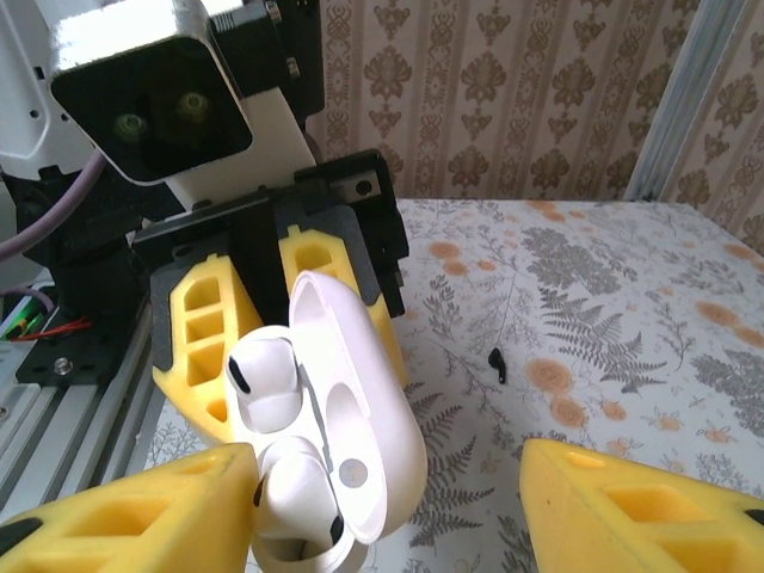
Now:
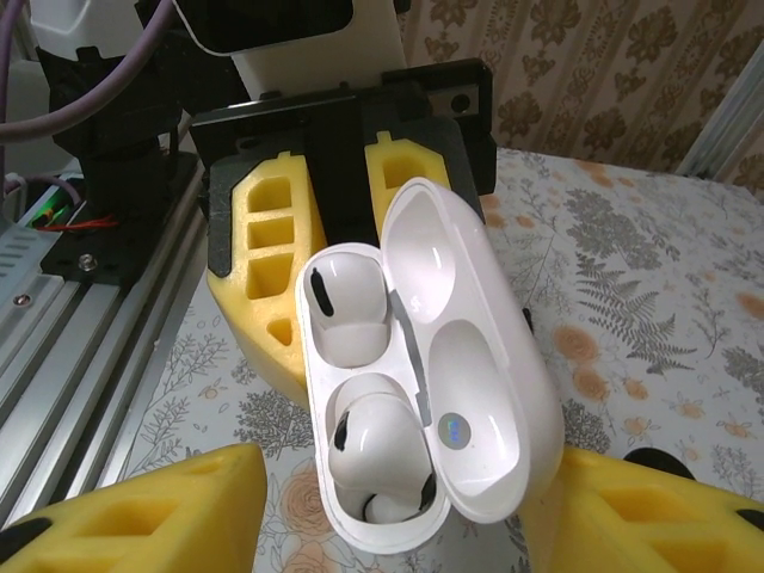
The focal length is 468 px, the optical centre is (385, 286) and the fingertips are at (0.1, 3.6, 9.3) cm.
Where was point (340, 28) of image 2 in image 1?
[245, 148]
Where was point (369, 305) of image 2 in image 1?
[280, 378]
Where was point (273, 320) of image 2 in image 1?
[212, 401]
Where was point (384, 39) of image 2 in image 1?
[292, 144]
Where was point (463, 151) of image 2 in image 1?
[359, 233]
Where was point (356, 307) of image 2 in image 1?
[269, 382]
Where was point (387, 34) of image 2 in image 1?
[293, 139]
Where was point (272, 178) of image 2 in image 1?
[203, 279]
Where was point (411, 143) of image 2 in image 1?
[316, 232]
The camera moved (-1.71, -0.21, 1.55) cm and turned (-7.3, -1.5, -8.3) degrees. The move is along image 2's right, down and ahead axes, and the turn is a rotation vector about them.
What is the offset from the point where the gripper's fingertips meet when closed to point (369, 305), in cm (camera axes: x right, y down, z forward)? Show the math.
Match in image 1: (280, 378)
Lens distortion: small
Corrected for the turn = (280, 378) rotated by (7.3, 1.5, 8.3) degrees = (287, 302)
Shift in x = 287 − 369 = -82 px
Pixels from centre = 287 − 385 = -98 px
Depth = (focal length × move right − pixels from centre × move ahead) ÷ shift = (468 × (-1.71) − (-98) × 1.55) ÷ (-82) = (-800.28 − (-151.9)) ÷ (-82) = -648.38 ÷ (-82) = 7.9 cm
Right of the camera = (x − centre x) × depth ÷ focal length = (369 − 385) × 7.9 ÷ 468 = -0.3 cm
Down from the camera = (y − centre y) × depth ÷ focal length = (305 − 286) × 7.9 ÷ 468 = 0.3 cm
From the fingertips = (right, down, depth) − fingertips = (-0.3, 0.3, 7.9) − (0.1, 3.6, 9.3) = (-0.4, -3.3, -1.4) cm
Between the fingers? no
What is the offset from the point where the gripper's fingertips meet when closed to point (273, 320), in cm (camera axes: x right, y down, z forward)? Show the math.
Match in image 1: (212, 401)
Lens distortion: small
Corrected for the turn = (212, 401) rotated by (7.3, 1.5, 8.3) degrees = (219, 314)
Shift in x = 219 − 273 = -54 px
Pixels from centre = 219 − 385 = -166 px
Depth = (focal length × move right − pixels from centre × move ahead) ÷ shift = (468 × (-1.71) − (-166) × 1.55) ÷ (-54) = (-800.28 − (-257.3)) ÷ (-54) = -542.98 ÷ (-54) = 10.1 cm
Right of the camera = (x − centre x) × depth ÷ focal length = (273 − 385) × 10.1 ÷ 468 = -2.4 cm
Down from the camera = (y − centre y) × depth ÷ focal length = (320 − 286) × 10.1 ÷ 468 = 0.7 cm
From the fingertips = (right, down, depth) − fingertips = (-2.4, 0.7, 10.1) − (0.1, 3.6, 9.3) = (-2.5, -2.9, 0.8) cm
Between the fingers? no
